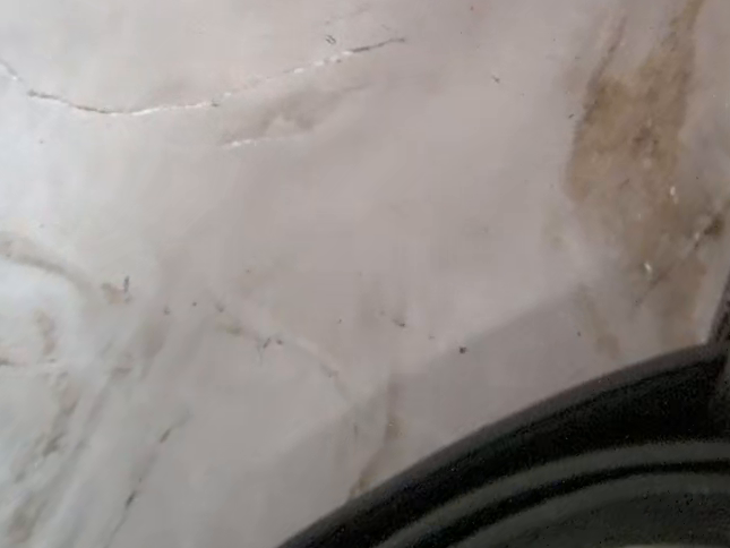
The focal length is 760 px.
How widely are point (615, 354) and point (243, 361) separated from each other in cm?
7.1

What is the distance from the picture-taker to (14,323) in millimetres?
183

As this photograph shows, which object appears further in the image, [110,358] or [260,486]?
[110,358]

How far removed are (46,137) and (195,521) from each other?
0.10 meters

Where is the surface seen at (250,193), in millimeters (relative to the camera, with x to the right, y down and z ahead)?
(-23, -17, 168)

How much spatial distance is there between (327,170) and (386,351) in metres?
0.04

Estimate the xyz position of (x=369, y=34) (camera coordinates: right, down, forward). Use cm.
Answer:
(0.2, -5.0, 16.8)

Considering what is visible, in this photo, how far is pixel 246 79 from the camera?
0.18 m

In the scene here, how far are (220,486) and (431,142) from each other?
72 mm

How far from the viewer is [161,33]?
19.3 centimetres

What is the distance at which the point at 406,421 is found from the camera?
139mm

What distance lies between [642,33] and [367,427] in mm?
88

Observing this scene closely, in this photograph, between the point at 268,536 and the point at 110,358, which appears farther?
the point at 110,358

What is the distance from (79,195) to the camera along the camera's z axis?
0.614ft

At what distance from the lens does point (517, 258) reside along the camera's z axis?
0.457ft

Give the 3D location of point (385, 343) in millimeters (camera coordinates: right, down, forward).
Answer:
(5, 12, 145)

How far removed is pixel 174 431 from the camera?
0.16m

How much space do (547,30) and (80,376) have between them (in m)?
0.12

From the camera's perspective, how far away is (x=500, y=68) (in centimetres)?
15.3

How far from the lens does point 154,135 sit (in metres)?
0.18
